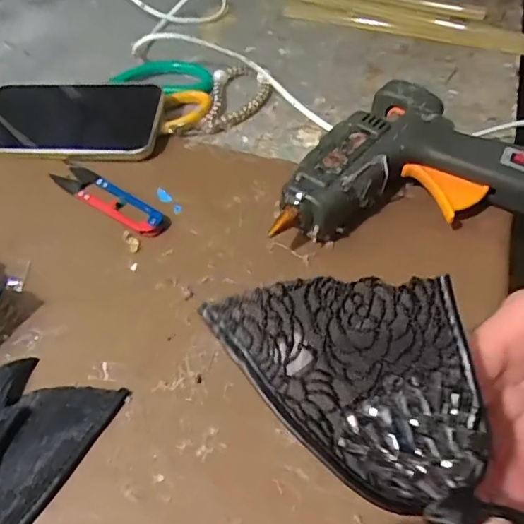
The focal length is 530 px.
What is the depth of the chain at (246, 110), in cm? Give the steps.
Edge pixels: (201, 129), (271, 86)
Real size ≈ 7.3 cm
Size in pixels = √((271 − 201)² + (129 − 86)²) = 82 px
Distance = focal length × real size / size in pixels = 530 × 7.3 / 82 = 47.2 cm
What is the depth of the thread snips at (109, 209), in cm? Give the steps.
Edge pixels: (53, 174), (158, 234)
Real size ≈ 9.2 cm
Size in pixels = √((158 − 53)² + (234 − 174)²) = 121 px
Distance = focal length × real size / size in pixels = 530 × 9.2 / 121 = 40.3 cm
